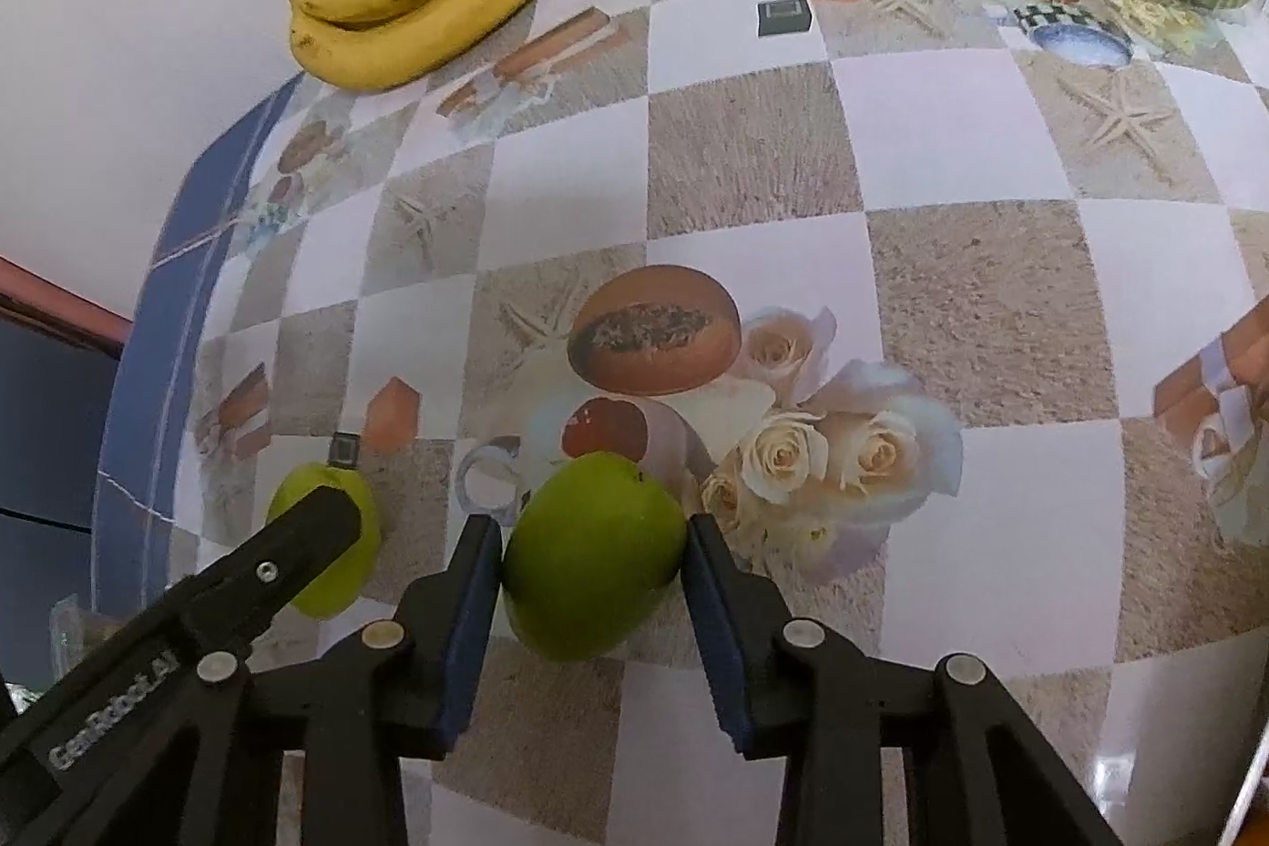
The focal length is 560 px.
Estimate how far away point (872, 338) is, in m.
0.129
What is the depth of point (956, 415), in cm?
11.4
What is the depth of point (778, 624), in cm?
7.7
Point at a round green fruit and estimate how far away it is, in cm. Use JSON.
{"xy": [595, 547], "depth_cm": 11.1}
